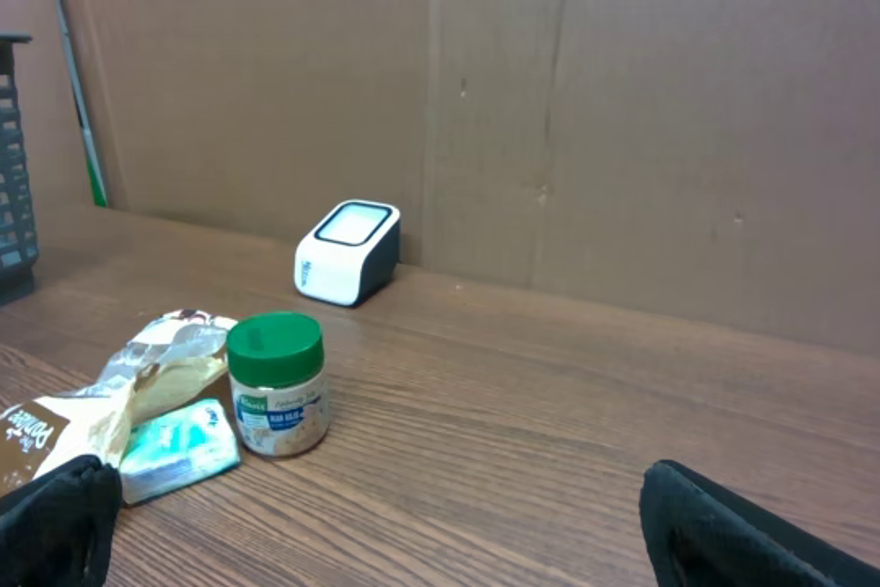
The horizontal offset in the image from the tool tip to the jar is 7.5 centimeters to the left.
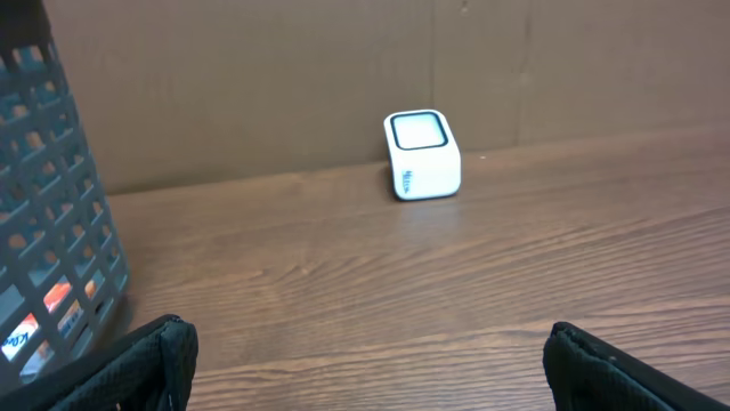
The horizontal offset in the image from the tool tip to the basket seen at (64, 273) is 21.1 centimeters to the left.
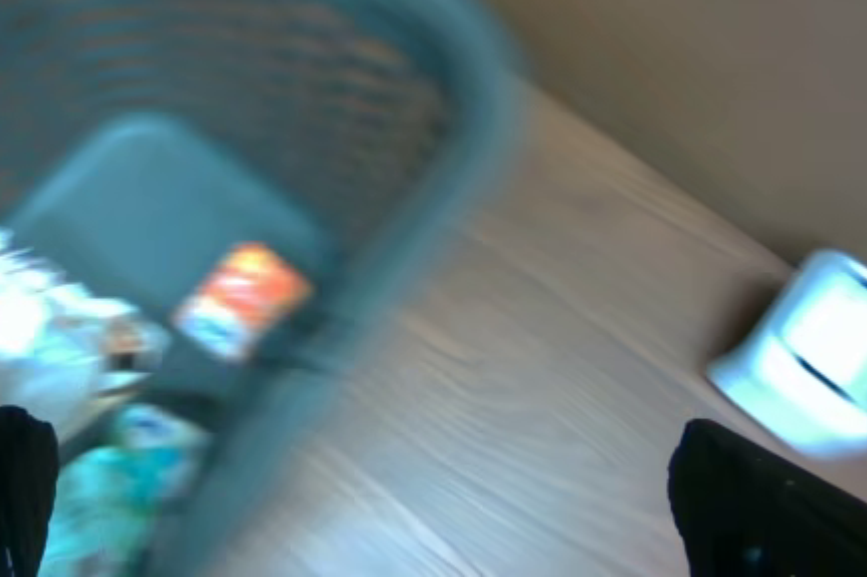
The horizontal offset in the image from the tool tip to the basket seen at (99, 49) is 17.8 centimeters to the left.
